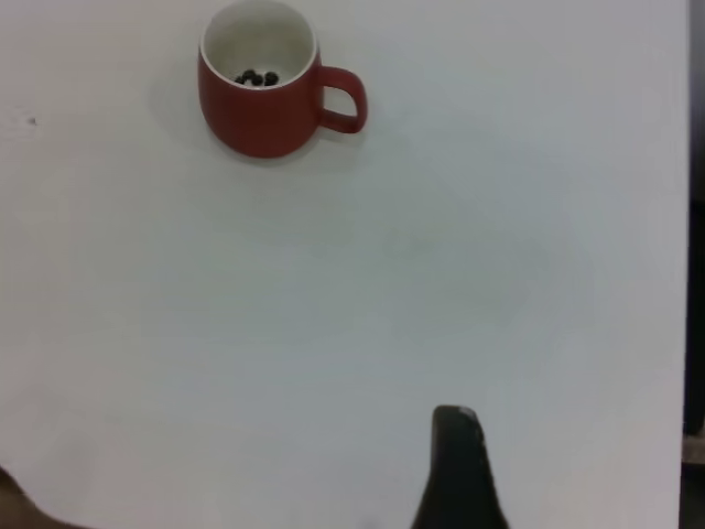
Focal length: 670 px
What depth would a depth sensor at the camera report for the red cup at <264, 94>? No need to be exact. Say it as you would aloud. four hundred fifty-nine millimetres
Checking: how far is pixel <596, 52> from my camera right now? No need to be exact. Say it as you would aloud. five hundred eighty-four millimetres
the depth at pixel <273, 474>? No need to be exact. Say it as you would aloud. four hundred thirty-six millimetres
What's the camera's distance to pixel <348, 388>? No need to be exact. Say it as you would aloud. four hundred sixty millimetres
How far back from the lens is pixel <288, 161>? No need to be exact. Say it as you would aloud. five hundred twenty-one millimetres
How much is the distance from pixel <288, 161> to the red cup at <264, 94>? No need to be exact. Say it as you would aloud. seventy-two millimetres
